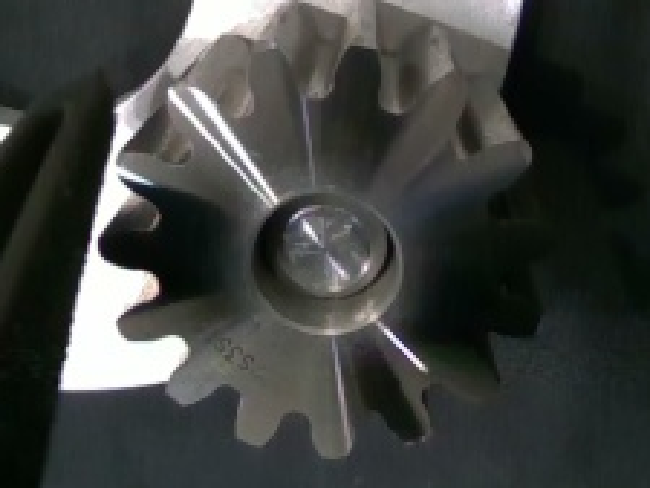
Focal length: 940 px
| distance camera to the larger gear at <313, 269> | 0.111 m. |
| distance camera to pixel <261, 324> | 0.111 m. |
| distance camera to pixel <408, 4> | 0.124 m. |
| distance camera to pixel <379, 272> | 0.110 m. |
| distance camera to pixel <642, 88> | 0.136 m. |
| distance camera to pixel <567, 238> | 0.146 m. |
